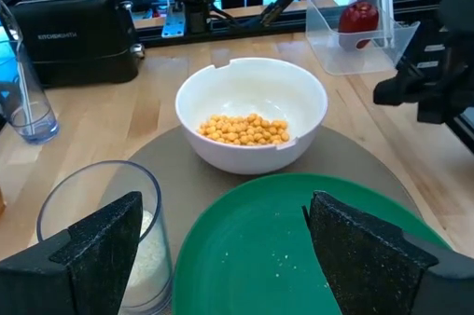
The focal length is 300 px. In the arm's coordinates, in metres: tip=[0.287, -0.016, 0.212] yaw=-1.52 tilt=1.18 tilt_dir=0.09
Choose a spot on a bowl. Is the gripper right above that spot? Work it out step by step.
Bowl: pixel (267, 87)
Spot straight below the gripper: below the picture
Offset right in the picture ≈ 0.082 m
Offset up in the picture ≈ 0.315 m
Picture right, in the arm's axes = (cos(yaw), sin(yaw)) = (cos(-1.52), sin(-1.52)) = (0.051, -0.999)
Picture up, in the arm's axes = (-sin(yaw), cos(yaw)) = (0.999, 0.051)
Move = offset right × picture right + offset up × picture up = 0.082 × (0.051, -0.999) + 0.315 × (0.999, 0.051) = (0.319, -0.066) m
New position = tip + move = (0.287, -0.016) + (0.319, -0.066) = (0.606, -0.082) m
Length of the move = √(0.319² + (-0.066)²) = 0.326 m
Lined up (within 0.02 m)? 0.326 ≥ 0.02, so no
